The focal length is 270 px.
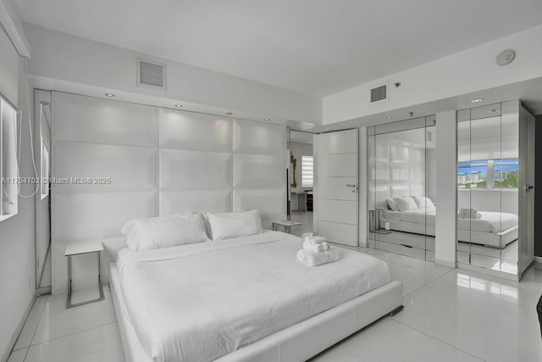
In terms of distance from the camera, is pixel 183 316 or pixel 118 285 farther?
pixel 118 285

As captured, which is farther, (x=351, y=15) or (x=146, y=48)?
(x=146, y=48)

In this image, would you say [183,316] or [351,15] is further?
[351,15]

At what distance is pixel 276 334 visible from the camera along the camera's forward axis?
1.74m

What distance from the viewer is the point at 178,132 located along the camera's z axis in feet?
12.3

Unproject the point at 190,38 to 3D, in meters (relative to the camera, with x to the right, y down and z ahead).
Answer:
(-0.86, -1.53, 2.92)

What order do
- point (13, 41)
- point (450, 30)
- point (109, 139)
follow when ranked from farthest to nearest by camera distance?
point (109, 139) → point (450, 30) → point (13, 41)

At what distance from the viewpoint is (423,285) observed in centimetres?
330

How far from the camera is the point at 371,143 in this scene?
5.02m

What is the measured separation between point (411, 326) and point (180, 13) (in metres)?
3.47

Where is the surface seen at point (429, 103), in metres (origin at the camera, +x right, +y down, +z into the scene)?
(2.09, -1.02, 3.59)

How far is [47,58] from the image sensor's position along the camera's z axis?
8.84 feet

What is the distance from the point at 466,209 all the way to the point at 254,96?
3449 mm

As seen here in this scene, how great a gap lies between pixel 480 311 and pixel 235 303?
8.06 feet

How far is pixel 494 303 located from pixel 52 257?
4.74 metres

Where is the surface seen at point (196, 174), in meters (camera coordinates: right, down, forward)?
(-1.06, -0.10, 3.90)

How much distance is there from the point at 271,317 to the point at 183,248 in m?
1.58

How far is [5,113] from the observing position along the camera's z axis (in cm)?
215

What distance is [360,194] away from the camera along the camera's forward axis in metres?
5.14

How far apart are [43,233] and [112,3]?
2467 millimetres

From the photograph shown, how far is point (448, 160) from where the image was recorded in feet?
13.1

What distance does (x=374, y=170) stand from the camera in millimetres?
4984

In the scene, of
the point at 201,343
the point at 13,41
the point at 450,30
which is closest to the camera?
the point at 201,343
